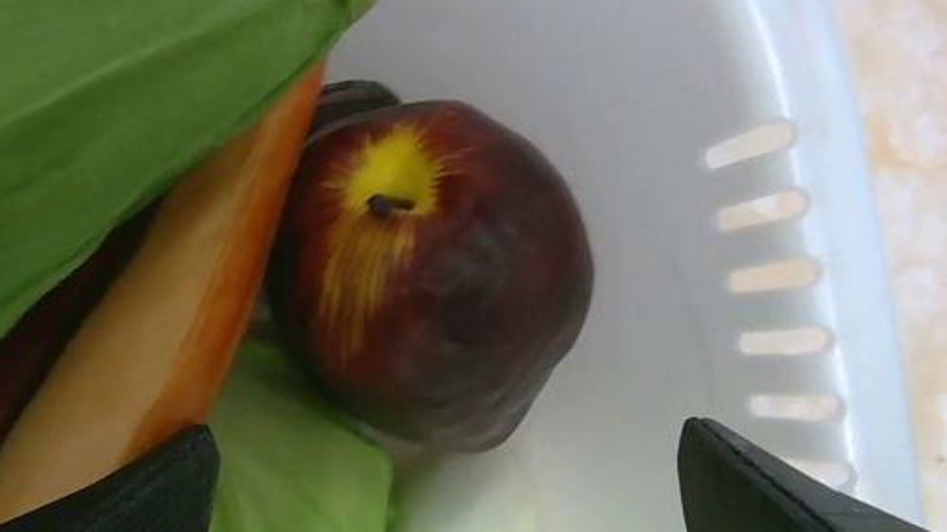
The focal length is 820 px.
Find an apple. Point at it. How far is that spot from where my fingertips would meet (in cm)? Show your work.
Where the fingertips would meet: pixel (453, 440), depth ≈ 14.9 cm
Apple: pixel (431, 266), depth ≈ 16.0 cm
Forward = object depth − fingertip depth = 16.0 − 14.9 = 1.1 cm
Right of the fingertips ≈ -0.4 cm
Down from the fingertips ≈ -3.2 cm
Total distance = √(forward² + right² + down²) = √(1.1² + (-0.4)² + (-3.2)²) = 3.4 cm
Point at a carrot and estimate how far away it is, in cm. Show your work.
Location: (131, 385)
Opposite edges: (102, 298), (222, 381)
Span in pixels = √((222 − 102)² + (381 − 298)²) = 146 px
True span ≈ 2.5 cm
Distance from the camera = focal length × true span / span in pixels = 820 × 2.5 / 146 = 14.0 cm
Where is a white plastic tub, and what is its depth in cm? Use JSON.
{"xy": [602, 4], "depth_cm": 14.7}
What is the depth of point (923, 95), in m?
0.332
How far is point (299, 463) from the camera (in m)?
0.179
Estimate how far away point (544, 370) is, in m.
0.186
